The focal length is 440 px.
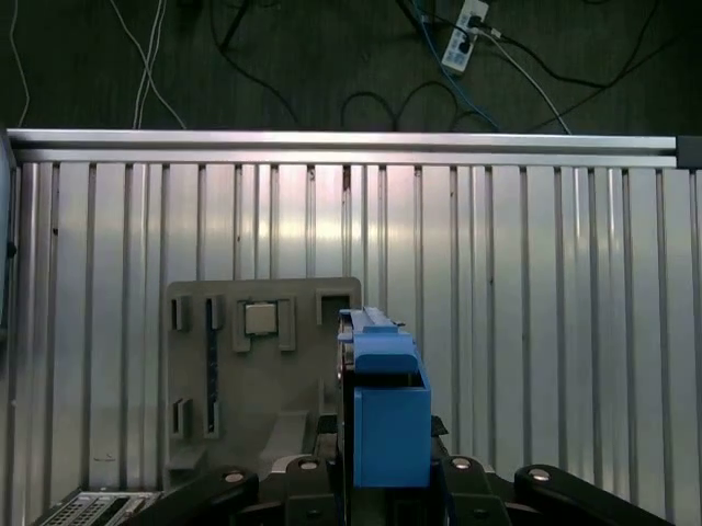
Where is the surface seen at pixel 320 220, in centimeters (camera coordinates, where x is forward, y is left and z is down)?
(48.2, 3.1, -5.2)

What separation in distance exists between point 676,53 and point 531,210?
139.9 cm

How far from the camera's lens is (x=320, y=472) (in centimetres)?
10.6

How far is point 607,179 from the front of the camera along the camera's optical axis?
497mm

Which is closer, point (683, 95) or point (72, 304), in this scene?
point (72, 304)

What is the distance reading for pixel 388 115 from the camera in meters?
1.335

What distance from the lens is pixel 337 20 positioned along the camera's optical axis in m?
1.342

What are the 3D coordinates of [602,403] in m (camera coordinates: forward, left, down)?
(0.483, -0.285, 0.152)

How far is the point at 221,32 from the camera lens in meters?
1.331

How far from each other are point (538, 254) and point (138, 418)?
47.4 cm

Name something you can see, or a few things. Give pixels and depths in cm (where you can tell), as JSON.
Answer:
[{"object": "grey fixture", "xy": [264, 439]}, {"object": "disk", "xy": [383, 411], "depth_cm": 11.5}]

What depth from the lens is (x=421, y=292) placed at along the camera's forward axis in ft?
1.587

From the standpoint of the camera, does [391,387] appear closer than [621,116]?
Yes

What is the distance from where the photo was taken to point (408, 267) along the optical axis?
0.483 meters

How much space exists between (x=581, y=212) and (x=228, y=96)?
1.140 metres

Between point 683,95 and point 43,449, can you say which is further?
point 683,95

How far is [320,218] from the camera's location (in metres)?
0.482

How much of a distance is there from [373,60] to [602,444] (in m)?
1.219
